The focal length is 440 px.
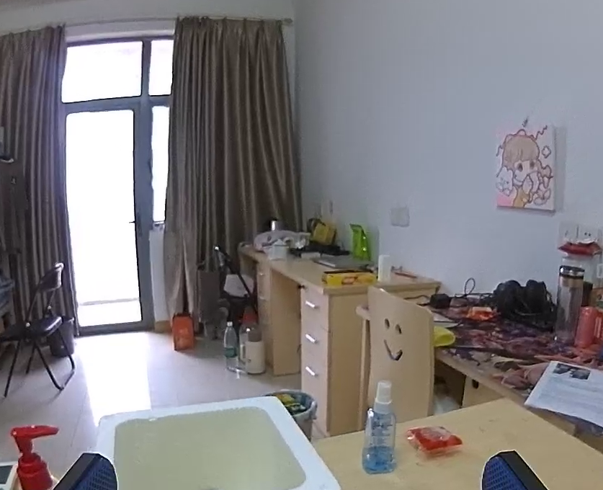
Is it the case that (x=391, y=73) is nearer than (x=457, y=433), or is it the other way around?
(x=457, y=433)

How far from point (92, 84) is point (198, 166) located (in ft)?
4.192

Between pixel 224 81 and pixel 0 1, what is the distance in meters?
2.267

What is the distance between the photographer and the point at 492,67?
5.202 feet

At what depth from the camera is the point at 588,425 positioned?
2.055 feet

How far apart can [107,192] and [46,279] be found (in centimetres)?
131.9

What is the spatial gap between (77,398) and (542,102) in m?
2.777

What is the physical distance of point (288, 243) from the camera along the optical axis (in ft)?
9.847

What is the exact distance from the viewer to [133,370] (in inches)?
110.35

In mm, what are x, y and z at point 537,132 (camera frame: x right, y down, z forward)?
(829, -433, 1398)

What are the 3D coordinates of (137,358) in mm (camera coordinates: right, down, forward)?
(-1199, 797, 3010)

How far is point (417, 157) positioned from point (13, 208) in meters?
2.938

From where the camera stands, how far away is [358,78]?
272.3 centimetres

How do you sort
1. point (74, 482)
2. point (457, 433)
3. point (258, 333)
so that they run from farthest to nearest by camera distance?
point (258, 333) > point (457, 433) > point (74, 482)

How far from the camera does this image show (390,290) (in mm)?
1833

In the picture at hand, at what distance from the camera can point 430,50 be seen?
1.978m

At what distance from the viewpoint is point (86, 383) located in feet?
8.300

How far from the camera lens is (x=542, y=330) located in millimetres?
1184

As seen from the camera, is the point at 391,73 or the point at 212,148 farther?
the point at 212,148

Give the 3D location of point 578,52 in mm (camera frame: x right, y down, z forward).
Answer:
(898, -686, 1169)

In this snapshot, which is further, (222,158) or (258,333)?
(222,158)

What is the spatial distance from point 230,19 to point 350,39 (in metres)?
1.398

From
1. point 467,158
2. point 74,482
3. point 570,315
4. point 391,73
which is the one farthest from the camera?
point 391,73
